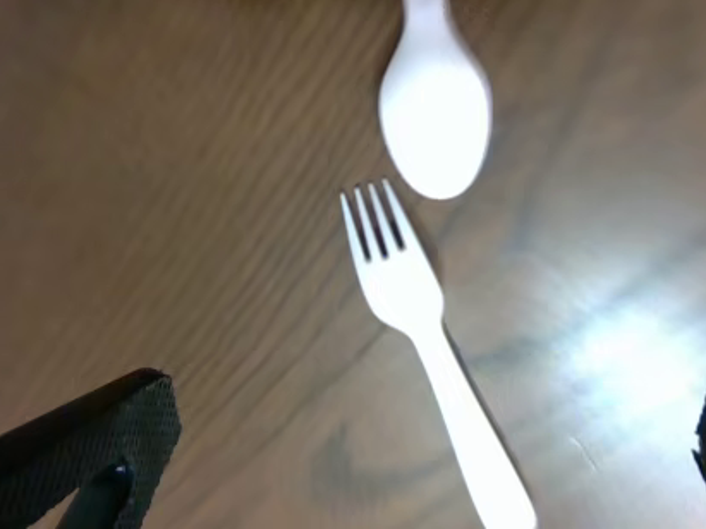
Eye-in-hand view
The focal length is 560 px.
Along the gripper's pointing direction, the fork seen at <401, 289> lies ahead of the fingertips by 0.091 m.
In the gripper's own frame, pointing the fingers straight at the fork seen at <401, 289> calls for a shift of 0.011 m left and 0.030 m down.
